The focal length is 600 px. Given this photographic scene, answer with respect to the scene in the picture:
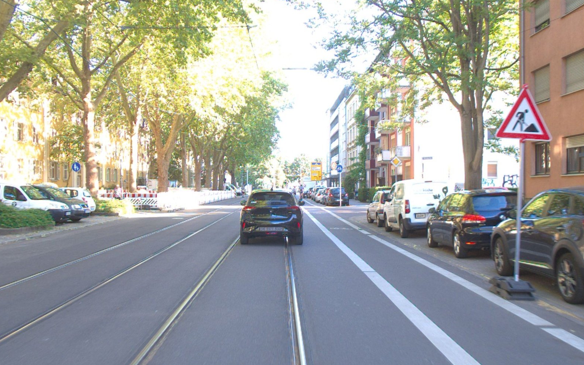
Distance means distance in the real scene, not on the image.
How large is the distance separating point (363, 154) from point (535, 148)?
48.5m

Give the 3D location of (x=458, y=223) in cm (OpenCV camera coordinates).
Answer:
(375, 87, 1338)

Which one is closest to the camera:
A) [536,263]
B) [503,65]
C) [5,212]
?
[536,263]

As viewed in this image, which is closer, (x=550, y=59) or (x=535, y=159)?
(x=550, y=59)

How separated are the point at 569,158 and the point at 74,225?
20.0 m

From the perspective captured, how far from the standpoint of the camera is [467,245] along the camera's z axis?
43.1ft

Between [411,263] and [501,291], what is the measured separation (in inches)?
139

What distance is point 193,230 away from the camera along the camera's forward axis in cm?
2098

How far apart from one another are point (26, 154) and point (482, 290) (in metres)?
49.8

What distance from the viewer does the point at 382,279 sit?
32.7 ft

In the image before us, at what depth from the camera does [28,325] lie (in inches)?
266

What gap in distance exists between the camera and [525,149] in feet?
86.1

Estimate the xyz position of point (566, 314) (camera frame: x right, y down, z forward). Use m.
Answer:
(3.44, 1.58, 7.47)

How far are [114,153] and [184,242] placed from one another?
215ft

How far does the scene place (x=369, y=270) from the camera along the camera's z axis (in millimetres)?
10917

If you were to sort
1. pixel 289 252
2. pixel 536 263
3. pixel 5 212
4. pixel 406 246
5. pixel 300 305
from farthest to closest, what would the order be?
pixel 5 212 > pixel 406 246 > pixel 289 252 > pixel 536 263 > pixel 300 305

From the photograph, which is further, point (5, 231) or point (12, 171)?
point (12, 171)

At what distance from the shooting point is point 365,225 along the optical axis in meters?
25.2

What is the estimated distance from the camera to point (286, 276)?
1022cm

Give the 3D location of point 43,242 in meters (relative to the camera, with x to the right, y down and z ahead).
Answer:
(-7.42, 1.69, 17.84)

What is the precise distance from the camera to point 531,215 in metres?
9.96

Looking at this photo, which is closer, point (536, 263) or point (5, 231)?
point (536, 263)

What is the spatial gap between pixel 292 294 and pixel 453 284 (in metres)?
2.79
